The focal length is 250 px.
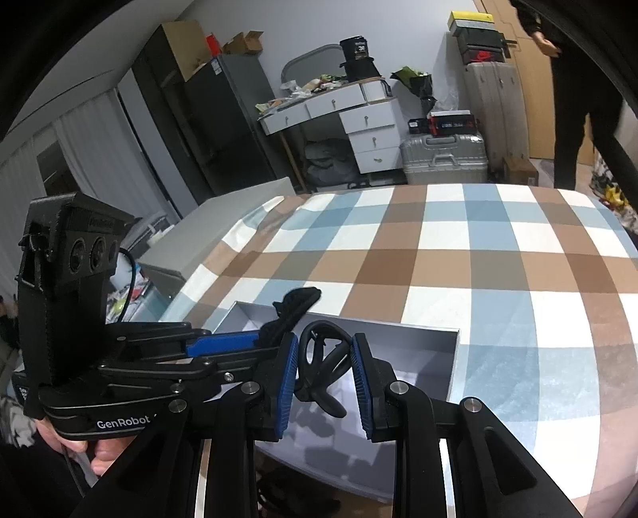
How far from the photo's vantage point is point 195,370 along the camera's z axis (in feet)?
0.32

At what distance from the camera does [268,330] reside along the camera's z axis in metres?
0.14

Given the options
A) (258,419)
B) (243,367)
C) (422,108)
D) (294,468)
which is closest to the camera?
(258,419)

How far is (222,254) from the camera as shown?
426 millimetres

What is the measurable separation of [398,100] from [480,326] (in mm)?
1846

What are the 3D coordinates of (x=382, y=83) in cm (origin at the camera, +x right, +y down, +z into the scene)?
(36.1, -121.0, 115.8)

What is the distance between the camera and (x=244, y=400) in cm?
7.0

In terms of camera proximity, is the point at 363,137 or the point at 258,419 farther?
the point at 363,137

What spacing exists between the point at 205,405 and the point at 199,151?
2.63 m

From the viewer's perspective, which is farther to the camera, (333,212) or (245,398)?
(333,212)

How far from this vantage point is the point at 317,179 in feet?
5.91

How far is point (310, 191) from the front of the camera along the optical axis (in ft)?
6.35

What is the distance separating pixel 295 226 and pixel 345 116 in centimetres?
128.9

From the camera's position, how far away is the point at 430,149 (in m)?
1.06

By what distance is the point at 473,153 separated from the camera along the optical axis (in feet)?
3.15

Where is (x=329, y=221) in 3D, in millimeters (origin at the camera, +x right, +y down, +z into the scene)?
(8, -95, 412)

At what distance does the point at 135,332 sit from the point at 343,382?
16.4 centimetres

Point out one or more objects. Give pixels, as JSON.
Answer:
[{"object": "looped black clip", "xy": [323, 355]}]
